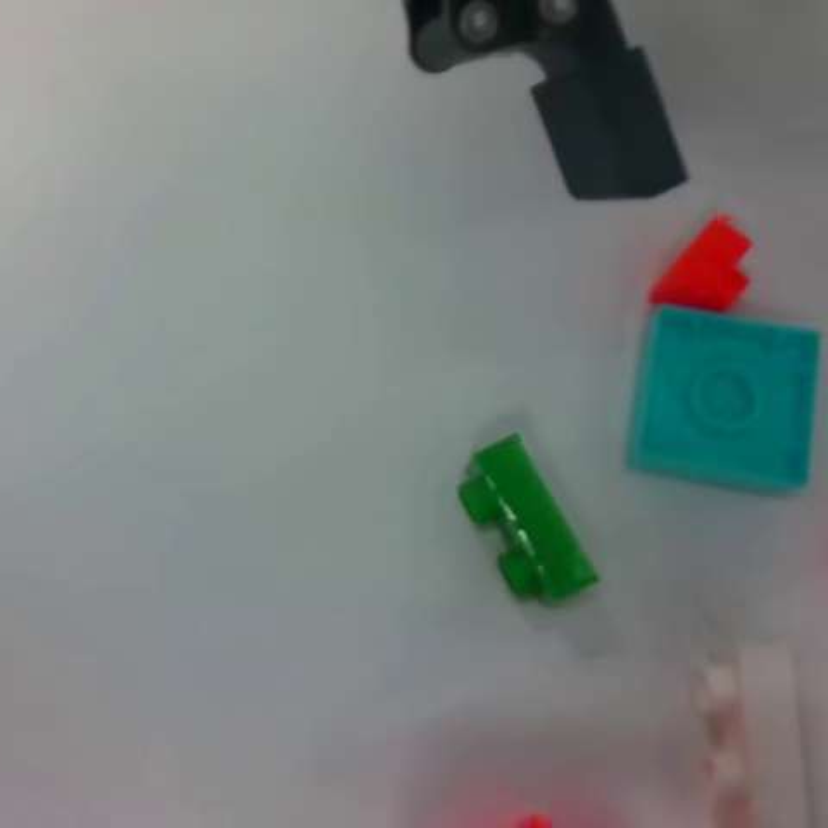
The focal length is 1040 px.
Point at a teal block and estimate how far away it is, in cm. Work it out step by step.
Location: (727, 388)
Endpoints: (714, 482), (742, 320)
Apparent size = √((742 - 714)² + (482 - 320)²) = 164 px
True size ≈ 3.2 cm
Depth = focal length × true size / apparent size = 1040 × 3.2 / 164 = 20.3 cm
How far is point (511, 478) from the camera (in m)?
0.199
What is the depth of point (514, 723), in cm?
19.9
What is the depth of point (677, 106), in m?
0.228
